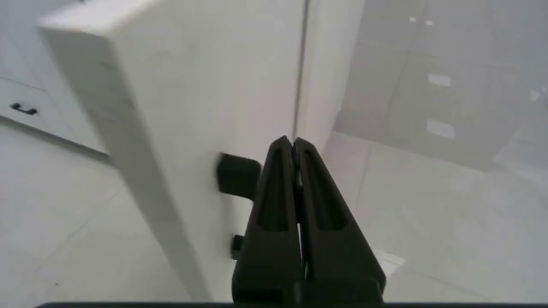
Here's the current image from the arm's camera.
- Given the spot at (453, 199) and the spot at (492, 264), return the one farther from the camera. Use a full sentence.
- Of the two, the spot at (453, 199) and the spot at (492, 264), the farther is the spot at (453, 199).
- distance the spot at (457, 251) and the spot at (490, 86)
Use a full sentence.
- A straight line from the spot at (457, 251) to the spot at (490, 86) would be 18.7 in long.
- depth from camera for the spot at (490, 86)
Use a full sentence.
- The spot at (490, 86) lies at roughly 31.8 in from the camera.
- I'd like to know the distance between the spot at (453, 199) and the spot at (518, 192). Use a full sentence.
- The straight-line distance between the spot at (453, 199) and the spot at (518, 192) is 7.7 in.
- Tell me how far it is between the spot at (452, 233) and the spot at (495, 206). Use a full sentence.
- As the crow flies, the spot at (452, 233) to the spot at (495, 206) is 6.8 in.
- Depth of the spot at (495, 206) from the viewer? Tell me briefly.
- The spot at (495, 206) sits 32.4 in from the camera.
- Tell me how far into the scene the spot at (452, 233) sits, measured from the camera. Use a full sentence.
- The camera sees the spot at (452, 233) at a depth of 30.7 in.
